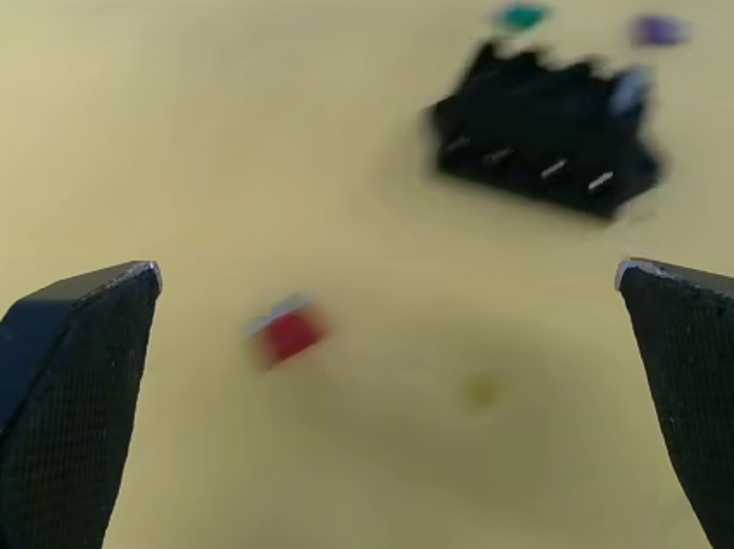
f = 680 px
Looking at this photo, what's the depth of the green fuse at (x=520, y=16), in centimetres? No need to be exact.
about 29 centimetres

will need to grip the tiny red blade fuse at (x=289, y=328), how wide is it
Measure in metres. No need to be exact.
about 0.02 metres

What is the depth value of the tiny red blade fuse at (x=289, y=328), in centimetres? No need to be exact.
about 20 centimetres

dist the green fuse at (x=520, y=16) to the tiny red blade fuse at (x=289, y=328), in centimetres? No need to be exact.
about 18 centimetres

